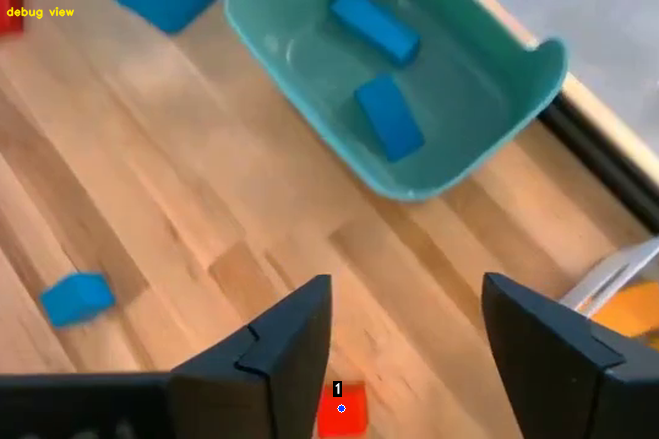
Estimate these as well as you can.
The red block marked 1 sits nineteen centimetres from the gripper's fingertips.
